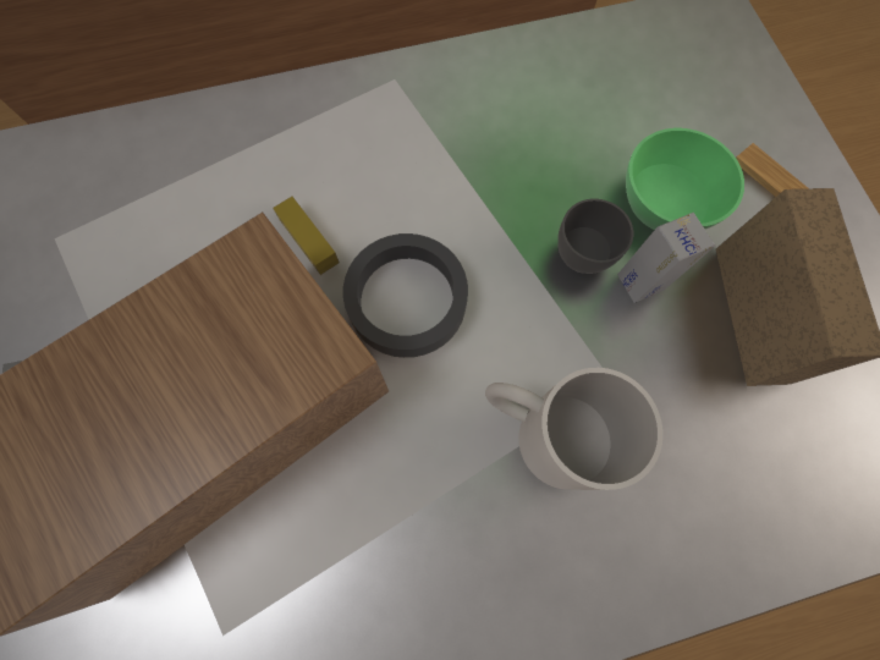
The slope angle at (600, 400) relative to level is 90 deg.
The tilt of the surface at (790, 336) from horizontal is 90 deg.
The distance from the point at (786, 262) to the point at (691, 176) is 14.0 cm.
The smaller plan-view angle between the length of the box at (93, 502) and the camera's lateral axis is 38 deg.
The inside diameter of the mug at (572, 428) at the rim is 6.6 cm.
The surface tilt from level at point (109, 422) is 0 deg.
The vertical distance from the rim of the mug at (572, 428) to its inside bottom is 8.3 cm.
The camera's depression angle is 72 deg.
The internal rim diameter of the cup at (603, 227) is 5.2 cm.
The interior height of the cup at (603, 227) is 3.3 cm.
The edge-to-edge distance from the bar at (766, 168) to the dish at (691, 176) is 3.4 cm.
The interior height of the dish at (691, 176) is 3.2 cm.
